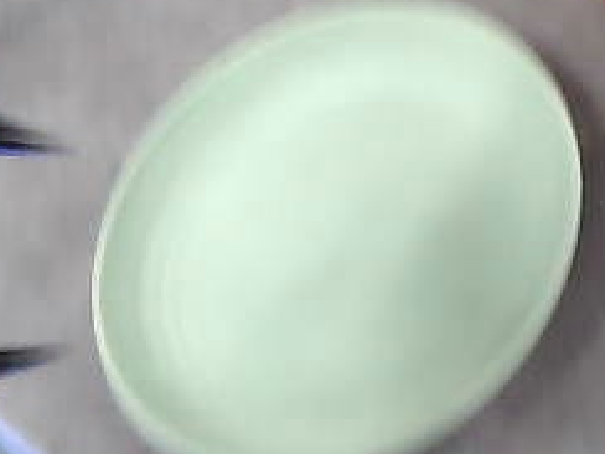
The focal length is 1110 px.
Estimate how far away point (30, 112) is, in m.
0.548
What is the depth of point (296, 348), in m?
0.431
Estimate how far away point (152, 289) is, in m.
0.472
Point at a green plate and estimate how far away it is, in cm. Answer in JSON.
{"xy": [338, 236], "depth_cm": 44.7}
